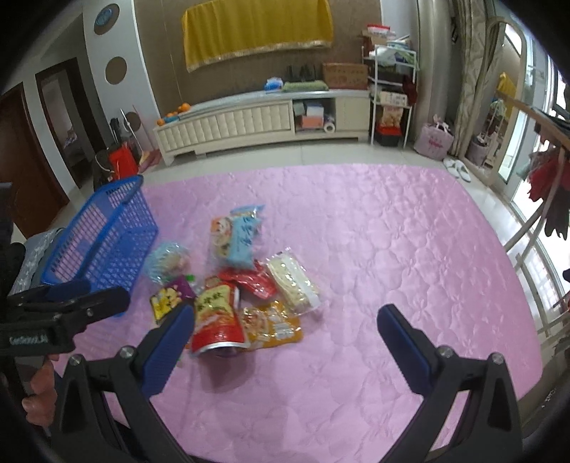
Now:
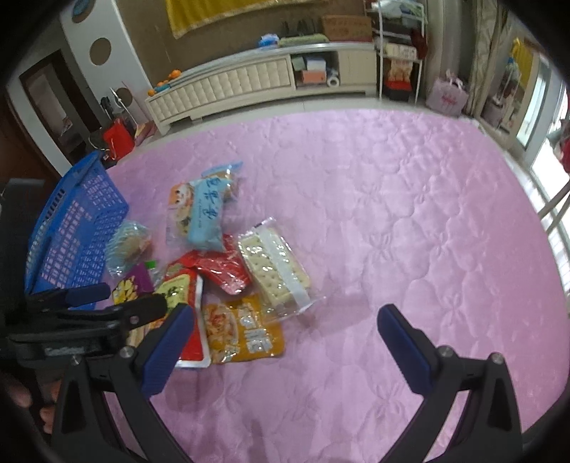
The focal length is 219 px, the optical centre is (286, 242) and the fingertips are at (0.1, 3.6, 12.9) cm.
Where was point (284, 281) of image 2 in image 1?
[302, 290]
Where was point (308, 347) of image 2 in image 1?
[318, 335]
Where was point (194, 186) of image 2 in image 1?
[233, 220]
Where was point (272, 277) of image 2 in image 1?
[293, 287]
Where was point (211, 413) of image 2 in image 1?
[244, 390]
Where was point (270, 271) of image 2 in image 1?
[292, 283]
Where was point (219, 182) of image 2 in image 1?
[253, 220]
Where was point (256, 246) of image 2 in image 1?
[280, 266]
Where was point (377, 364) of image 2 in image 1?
[368, 345]
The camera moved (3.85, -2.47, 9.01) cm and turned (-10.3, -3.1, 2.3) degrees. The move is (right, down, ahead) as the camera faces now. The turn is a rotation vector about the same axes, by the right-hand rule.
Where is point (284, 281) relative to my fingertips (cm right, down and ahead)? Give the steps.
In image 1: (302, 290)
Lens distortion: small
Without the rotation = (302, 290) rotated by (10.3, 3.1, -2.3) degrees = (315, 249)
Disparity in y = 249 − 281 = -32 px
Pixels from centre = 249 − 242 = 7 px
Depth = (focal length × move down − pixels from centre × move ahead) ÷ disparity = (219 × (-2.47) − 7 × 9.01) ÷ (-32) = (-540.93 − 63.07) ÷ (-32) = -604 ÷ (-32) = 18.9 cm
Right of the camera = (x − centre x) × depth ÷ focal length = (284 − 286) × 18.9 ÷ 219 = -0.2 cm
Down from the camera = (y − centre y) × depth ÷ focal length = (281 − 242) × 18.9 ÷ 219 = 3.4 cm
Offset = (right, down, depth) − fingertips = (-0.2, 3.4, 18.9) − (0.1, 3.6, 12.9) = (-0.3, -0.2, 6.0) cm
Would closing now pinch that exact spot? no
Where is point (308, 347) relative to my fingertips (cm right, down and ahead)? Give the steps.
In image 1: (318, 335)
Lens distortion: small
Without the rotation = (318, 335) rotated by (10.3, 3.1, -2.3) degrees = (331, 291)
Disparity in y = 291 − 347 = -56 px
Pixels from centre = 291 − 242 = 49 px
Depth = (focal length × move down − pixels from centre × move ahead) ÷ disparity = (219 × (-2.47) − 49 × 9.01) ÷ (-56) = (-540.93 − 441.49) ÷ (-56) = -982.42 ÷ (-56) = 17.5 cm
Right of the camera ≈ 2.0 cm
Down from the camera ≈ 9.2 cm
Offset = (right, down, depth) − fingertips = (2.0, 9.2, 17.5) − (0.1, 3.6, 12.9) = (1.9, 5.6, 4.6) cm
Would closing now pinch that exact spot? no
